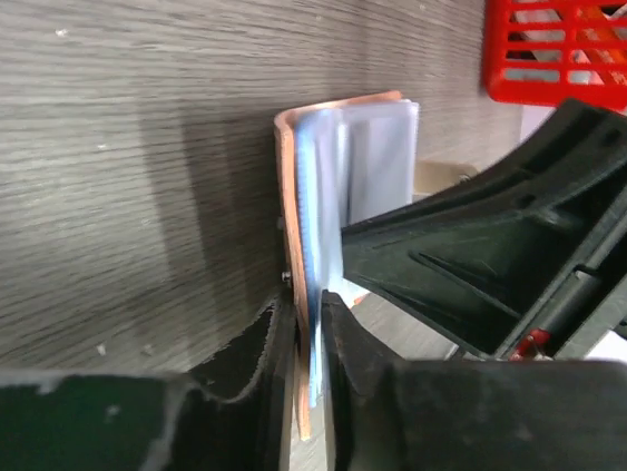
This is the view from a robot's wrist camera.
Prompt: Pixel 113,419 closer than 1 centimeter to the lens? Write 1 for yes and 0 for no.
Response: 0

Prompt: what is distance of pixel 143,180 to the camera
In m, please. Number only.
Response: 0.121

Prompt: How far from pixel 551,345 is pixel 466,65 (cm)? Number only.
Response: 25.5

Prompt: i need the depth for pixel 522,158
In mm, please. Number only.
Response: 176

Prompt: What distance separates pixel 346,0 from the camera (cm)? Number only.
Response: 19.4

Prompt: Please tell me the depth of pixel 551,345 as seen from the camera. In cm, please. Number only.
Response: 16.5

